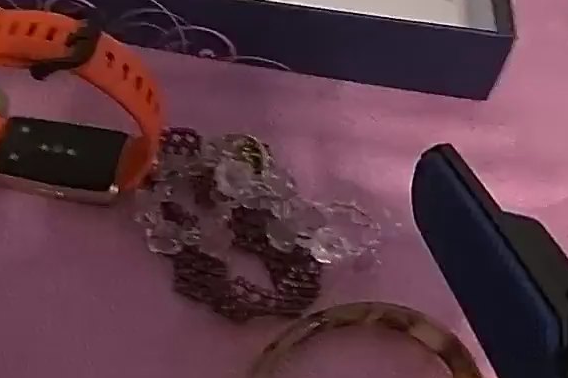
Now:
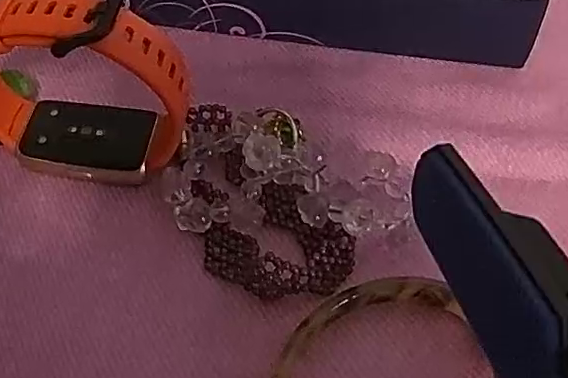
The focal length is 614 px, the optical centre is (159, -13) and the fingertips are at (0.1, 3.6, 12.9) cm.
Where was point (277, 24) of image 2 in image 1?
[248, 49]
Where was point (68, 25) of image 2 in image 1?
[49, 48]
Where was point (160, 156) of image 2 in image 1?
[131, 177]
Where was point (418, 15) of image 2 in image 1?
[387, 46]
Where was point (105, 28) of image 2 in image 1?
[86, 53]
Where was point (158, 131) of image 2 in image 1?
[129, 152]
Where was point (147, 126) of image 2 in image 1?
[118, 146]
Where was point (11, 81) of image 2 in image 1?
out of view
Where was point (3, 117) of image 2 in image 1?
out of view
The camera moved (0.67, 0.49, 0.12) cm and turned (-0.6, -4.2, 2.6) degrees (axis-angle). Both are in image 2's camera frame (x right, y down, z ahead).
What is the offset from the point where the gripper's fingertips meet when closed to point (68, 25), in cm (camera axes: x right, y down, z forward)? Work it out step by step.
In image 1: (49, 48)
Lens distortion: small
With the camera's turn undone = (49, 48) rotated by (0.6, 4.2, -2.6) degrees = (98, 45)
Shift in x = 98 − 68 = 30 px
Pixels from centre = 98 − 159 = -61 px
Depth = (focal length × move right − pixels from centre × move ahead) / shift = (614 × 0.67 − (-61) × 0.12) / 30 = (411.38 − (-7.32)) / 30 = 418.7 / 30 = 14.0 cm
Right of the camera = (x − centre x) × depth / focal length = (68 − 159) × 14.0 / 614 = -2.1 cm
Down from the camera = (y − centre y) × depth / focal length = (25 − (-13)) × 14.0 / 614 = 0.9 cm
Offset = (right, down, depth) − fingertips = (-2.1, 0.9, 14.0) − (0.1, 3.6, 12.9) = (-2.2, -2.7, 1.1) cm
Between the fingers? no
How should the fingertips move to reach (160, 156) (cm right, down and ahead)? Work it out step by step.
In image 1: (131, 177)
Lens distortion: small
With the camera's turn undone = (131, 177) rotated by (0.6, 4.2, -2.6) degrees = (185, 170)
Shift in x = 185 − 160 = 25 px
Pixels from centre = 185 − 159 = 26 px
Depth = (focal length × move right − pixels from centre × move ahead) / shift = (614 × 0.67 − 26 × 0.12) / 25 = (411.38 − 3.12) / 25 = 408.26 / 25 = 16.3 cm
Right of the camera = (x − centre x) × depth / focal length = (160 − 159) × 16.3 / 614 = 0.0 cm
Down from the camera = (y − centre y) × depth / focal length = (156 − (-13)) × 16.3 / 614 = 4.5 cm
Offset = (right, down, depth) − fingertips = (0.0, 4.5, 16.3) − (0.1, 3.6, 12.9) = (-0.1, 0.9, 3.4) cm
Between the fingers? no
